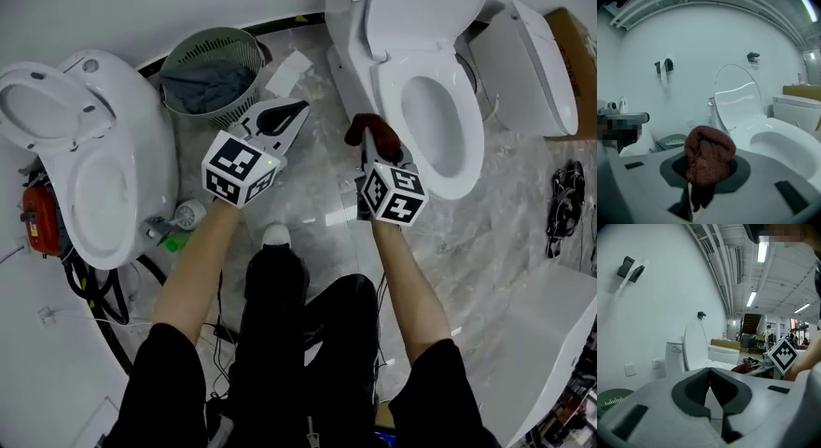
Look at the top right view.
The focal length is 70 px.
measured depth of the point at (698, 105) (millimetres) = 731
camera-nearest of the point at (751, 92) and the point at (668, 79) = point at (751, 92)
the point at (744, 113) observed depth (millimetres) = 410
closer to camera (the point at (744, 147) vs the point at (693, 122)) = point at (744, 147)
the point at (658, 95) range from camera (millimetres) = 642
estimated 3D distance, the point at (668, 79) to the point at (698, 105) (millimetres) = 452
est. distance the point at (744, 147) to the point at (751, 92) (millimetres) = 376
